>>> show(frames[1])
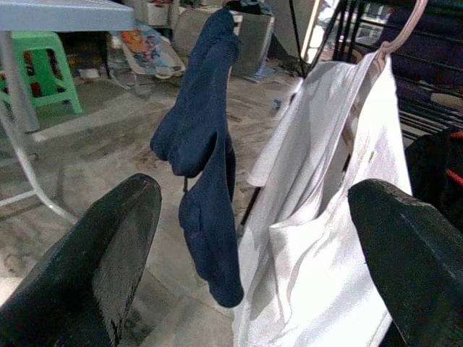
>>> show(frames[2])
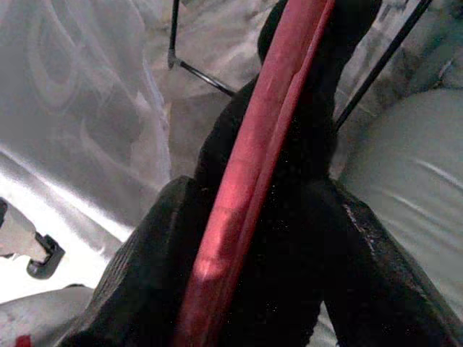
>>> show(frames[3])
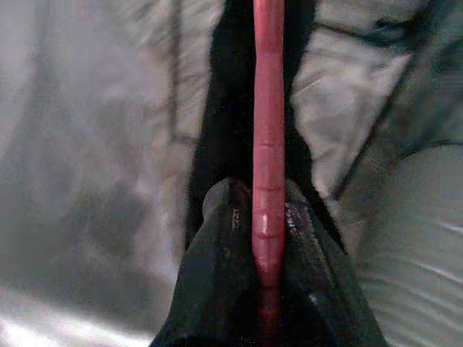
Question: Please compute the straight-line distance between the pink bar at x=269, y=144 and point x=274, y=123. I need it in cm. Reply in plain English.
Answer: A straight line from the pink bar at x=269, y=144 to point x=274, y=123 would be 0.5 cm long.

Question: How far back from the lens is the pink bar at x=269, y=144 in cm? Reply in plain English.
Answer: In camera coordinates, the pink bar at x=269, y=144 has a depth of 6.3 cm.

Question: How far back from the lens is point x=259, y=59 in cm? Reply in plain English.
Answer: The camera is separated from point x=259, y=59 by 6.7 cm.

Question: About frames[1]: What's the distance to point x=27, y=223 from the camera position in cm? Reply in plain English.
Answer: The camera is separated from point x=27, y=223 by 94.5 cm.

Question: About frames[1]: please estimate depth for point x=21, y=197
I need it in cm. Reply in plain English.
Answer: The camera is separated from point x=21, y=197 by 97.0 cm.

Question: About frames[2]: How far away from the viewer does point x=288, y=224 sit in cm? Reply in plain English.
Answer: Point x=288, y=224 has a depth from the camera of 9.1 cm.

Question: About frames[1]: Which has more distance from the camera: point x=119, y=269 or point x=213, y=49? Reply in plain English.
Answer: Looking at point x=213, y=49 and point x=119, y=269, the one further back is point x=213, y=49.

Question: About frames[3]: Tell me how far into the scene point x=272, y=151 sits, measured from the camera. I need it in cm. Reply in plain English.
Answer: The camera is separated from point x=272, y=151 by 6.3 cm.

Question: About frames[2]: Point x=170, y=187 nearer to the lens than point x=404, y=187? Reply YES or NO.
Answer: YES

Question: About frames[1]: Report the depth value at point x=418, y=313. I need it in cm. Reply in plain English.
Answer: The depth of point x=418, y=313 is 6.8 cm.

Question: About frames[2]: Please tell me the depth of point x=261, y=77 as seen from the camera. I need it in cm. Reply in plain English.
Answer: The estimated depth of point x=261, y=77 from the camera is 7.7 cm.

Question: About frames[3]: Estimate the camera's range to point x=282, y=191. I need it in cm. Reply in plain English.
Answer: Point x=282, y=191 sits 6.3 cm from the camera.

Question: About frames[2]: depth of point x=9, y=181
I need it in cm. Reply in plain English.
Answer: The estimated depth of point x=9, y=181 from the camera is 18.9 cm.

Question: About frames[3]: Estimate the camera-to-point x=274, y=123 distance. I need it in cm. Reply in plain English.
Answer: Point x=274, y=123 is at a depth of 6.4 cm.

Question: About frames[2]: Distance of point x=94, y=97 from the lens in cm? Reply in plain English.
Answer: Point x=94, y=97 lies at roughly 28.5 cm from the camera.

